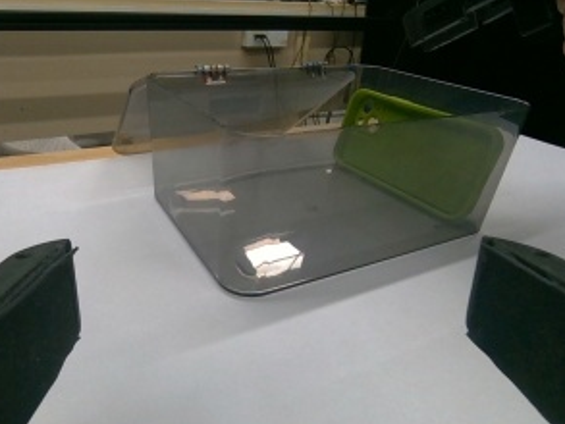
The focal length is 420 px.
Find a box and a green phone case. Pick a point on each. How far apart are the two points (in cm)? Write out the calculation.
Box: pixel (328, 166), depth ≈ 22.0 cm
Green phone case: pixel (425, 153), depth ≈ 24.8 cm
Gap in the image plane ≈ 6.6 cm
Depth gap = 24.8 - 22.0 = 2.8 cm
Total distance = sqrt(gap in the image plane^2 + depth gap^2) = sqrt(6.6^2 + 2.8^2) = 7.2 cm
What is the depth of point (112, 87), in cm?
137.5
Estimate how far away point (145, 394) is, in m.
0.18
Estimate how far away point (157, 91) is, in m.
0.28
